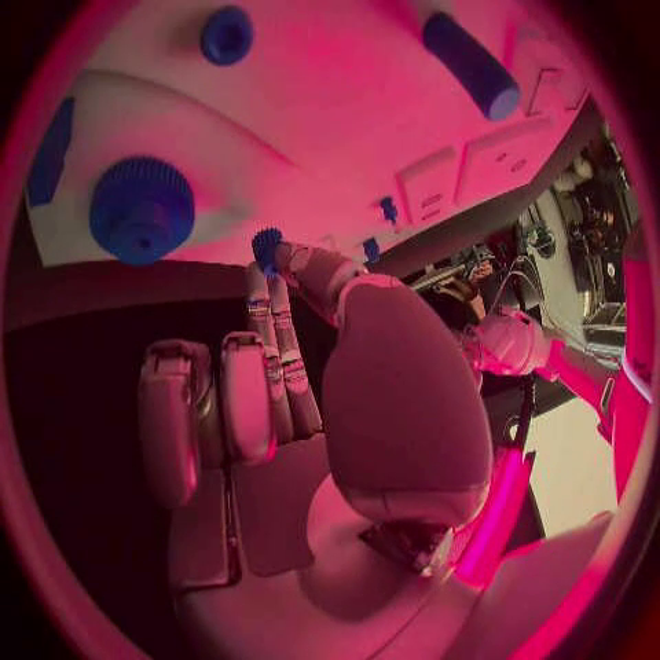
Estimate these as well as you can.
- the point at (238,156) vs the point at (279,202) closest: the point at (238,156)
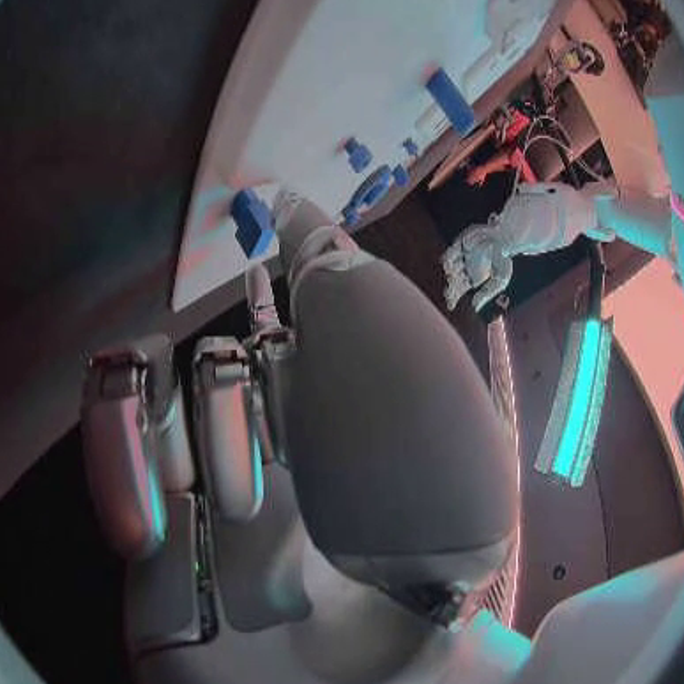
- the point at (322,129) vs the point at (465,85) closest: the point at (322,129)
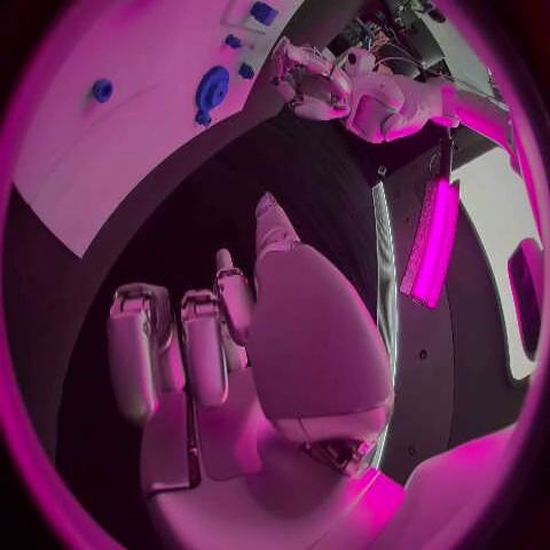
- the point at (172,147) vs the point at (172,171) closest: the point at (172,147)
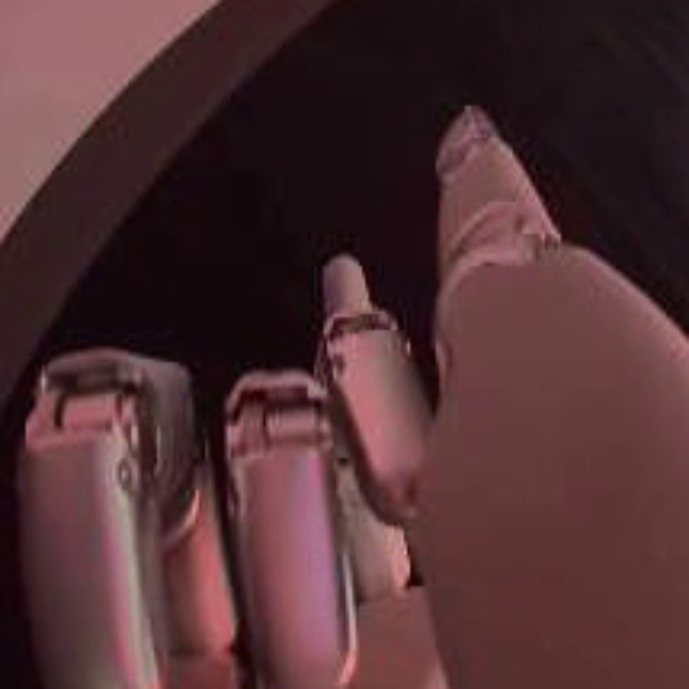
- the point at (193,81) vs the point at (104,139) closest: the point at (104,139)
